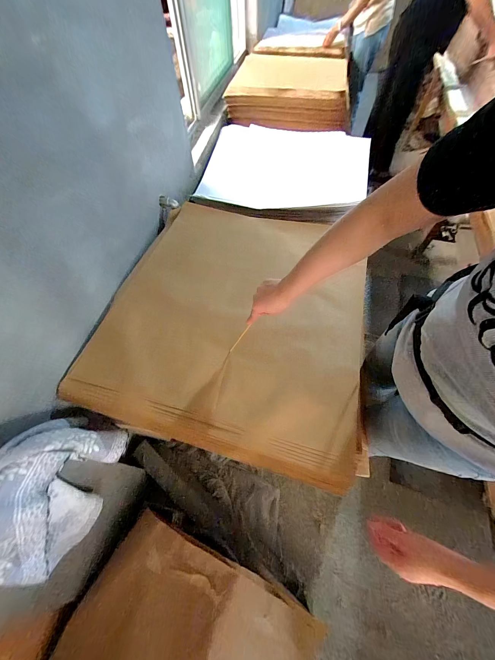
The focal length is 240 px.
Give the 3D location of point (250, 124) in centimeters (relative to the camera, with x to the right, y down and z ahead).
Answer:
(1.8, -114.1, 134.3)

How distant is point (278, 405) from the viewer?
580 millimetres

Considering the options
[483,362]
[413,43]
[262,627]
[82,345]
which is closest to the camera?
[483,362]

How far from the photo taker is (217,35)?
131.2 centimetres

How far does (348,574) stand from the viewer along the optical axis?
35.81 inches

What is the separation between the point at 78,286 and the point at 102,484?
2.016 feet

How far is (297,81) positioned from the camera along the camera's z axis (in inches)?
74.08

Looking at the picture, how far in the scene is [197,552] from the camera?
2.350 feet

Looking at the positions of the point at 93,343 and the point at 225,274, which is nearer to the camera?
the point at 93,343

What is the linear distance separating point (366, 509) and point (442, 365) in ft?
3.395

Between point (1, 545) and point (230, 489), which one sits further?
point (230, 489)

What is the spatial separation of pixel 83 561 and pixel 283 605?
623 millimetres

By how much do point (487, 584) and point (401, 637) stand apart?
0.968 meters

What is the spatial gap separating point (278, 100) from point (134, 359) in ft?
5.015

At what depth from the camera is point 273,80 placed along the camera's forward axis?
1.839 m

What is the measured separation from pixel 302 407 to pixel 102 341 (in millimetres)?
562

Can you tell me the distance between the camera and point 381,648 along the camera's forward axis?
2.721ft

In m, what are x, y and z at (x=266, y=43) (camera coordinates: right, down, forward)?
(0.124, -1.844, 1.560)

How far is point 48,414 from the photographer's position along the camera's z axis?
56.8 centimetres

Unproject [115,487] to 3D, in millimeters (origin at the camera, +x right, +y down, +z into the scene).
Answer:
(-431, 515, 792)

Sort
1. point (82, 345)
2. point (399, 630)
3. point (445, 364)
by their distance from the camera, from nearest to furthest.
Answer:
point (445, 364) → point (82, 345) → point (399, 630)

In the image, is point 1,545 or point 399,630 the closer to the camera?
point 1,545

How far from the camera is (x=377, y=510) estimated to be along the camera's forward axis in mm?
1023
